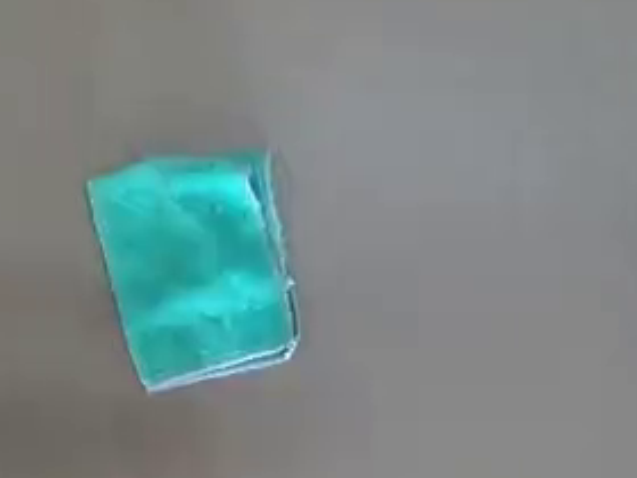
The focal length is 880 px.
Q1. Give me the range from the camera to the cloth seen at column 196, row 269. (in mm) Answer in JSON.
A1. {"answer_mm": 577}

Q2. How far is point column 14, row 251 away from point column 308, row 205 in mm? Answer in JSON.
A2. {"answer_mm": 199}

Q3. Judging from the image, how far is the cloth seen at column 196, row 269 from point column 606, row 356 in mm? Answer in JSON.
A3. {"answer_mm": 286}

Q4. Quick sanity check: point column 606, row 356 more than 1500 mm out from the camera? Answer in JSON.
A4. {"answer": false}

